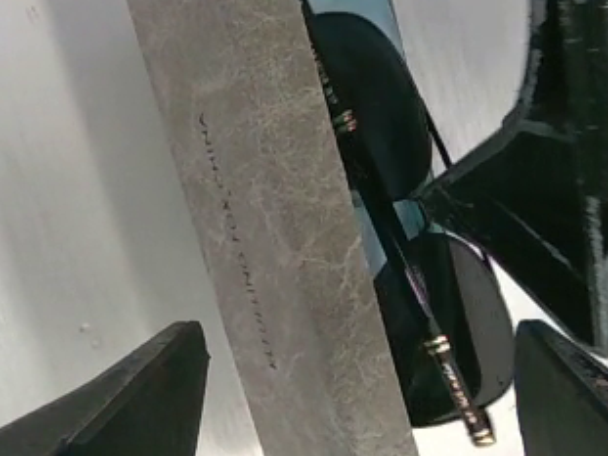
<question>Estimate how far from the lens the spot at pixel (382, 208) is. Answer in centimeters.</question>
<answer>21 cm</answer>
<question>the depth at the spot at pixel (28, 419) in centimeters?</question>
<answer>10 cm</answer>
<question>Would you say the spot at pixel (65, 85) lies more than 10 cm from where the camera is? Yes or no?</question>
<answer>yes</answer>
